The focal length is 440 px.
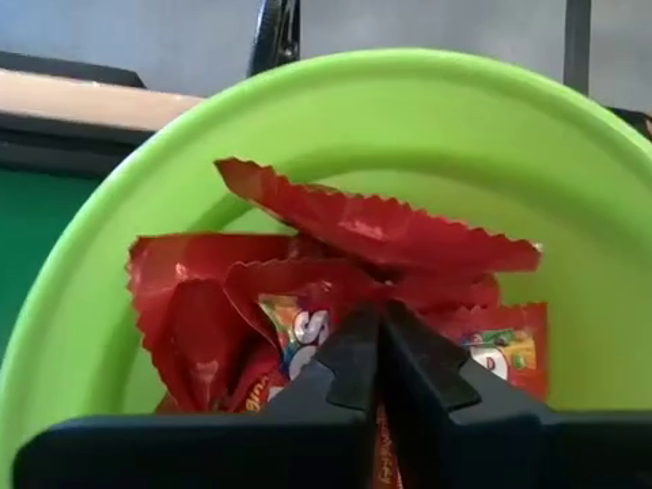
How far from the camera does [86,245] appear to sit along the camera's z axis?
0.284 feet

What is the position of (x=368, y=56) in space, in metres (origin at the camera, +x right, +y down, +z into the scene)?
(0.008, -0.037, 0.086)

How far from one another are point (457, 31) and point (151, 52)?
79.5cm

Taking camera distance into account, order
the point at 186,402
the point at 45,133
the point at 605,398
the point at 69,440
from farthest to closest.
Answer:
the point at 45,133, the point at 605,398, the point at 186,402, the point at 69,440

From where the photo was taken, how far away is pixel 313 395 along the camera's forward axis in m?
0.06

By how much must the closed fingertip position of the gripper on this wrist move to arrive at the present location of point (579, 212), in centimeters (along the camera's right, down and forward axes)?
(5.1, -2.7, 0.1)

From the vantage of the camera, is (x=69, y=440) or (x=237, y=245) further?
(x=237, y=245)

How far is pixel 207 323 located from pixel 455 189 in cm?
7.4

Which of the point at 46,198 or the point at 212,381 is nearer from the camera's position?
the point at 212,381

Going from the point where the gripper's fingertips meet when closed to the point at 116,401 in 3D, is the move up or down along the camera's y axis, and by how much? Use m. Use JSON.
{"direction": "down", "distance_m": 0.018}

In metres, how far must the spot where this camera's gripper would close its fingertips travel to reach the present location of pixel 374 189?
0.04

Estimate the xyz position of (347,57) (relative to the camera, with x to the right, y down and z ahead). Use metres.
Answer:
(0.004, -0.036, 0.085)

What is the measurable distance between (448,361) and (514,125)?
59 millimetres

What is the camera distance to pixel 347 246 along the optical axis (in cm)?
9.8

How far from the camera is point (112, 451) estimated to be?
3.5cm

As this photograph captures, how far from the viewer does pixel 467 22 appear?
3.859 feet

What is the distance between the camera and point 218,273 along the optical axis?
0.10 m

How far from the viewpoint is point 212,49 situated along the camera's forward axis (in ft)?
3.66

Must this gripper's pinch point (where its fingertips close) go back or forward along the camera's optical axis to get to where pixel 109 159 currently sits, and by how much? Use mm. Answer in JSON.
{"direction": "forward", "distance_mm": 73}

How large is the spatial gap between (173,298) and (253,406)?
0.03 meters

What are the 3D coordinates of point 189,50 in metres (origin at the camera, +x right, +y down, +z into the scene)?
(-0.342, -0.486, 1.112)

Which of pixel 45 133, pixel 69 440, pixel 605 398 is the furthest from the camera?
pixel 45 133

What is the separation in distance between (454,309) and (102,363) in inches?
3.21

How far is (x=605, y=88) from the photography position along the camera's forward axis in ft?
3.90

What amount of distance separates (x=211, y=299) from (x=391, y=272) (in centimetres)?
4.1

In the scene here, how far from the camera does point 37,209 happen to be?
191 millimetres

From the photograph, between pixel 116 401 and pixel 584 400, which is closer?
pixel 116 401
